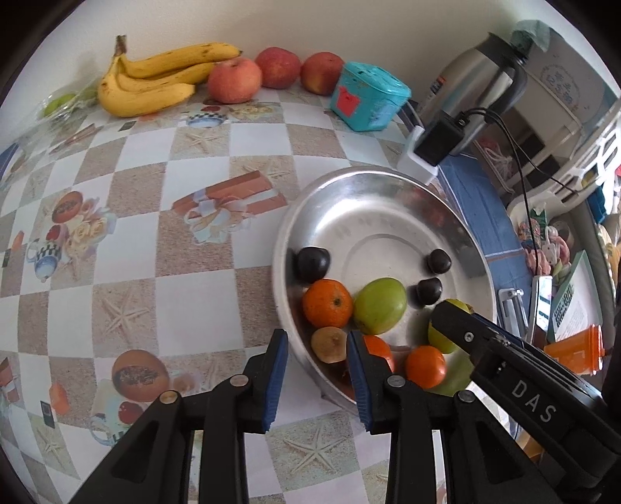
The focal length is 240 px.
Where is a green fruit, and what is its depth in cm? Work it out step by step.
Pixel: (380, 305)
Edges: (364, 287), (396, 324)
Apparent size = √((396 − 364)² + (324 − 287)²) = 49 px
Real size ≈ 3.6 cm
Distance = focal length × real size ÷ apparent size = 240 × 3.6 ÷ 49 = 17.6 cm
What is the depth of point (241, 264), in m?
0.182
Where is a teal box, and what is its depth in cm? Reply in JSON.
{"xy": [367, 97], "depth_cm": 23.0}
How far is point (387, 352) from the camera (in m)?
0.154
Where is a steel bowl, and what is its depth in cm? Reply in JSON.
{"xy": [378, 223], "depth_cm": 23.4}
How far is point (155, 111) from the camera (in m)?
0.207
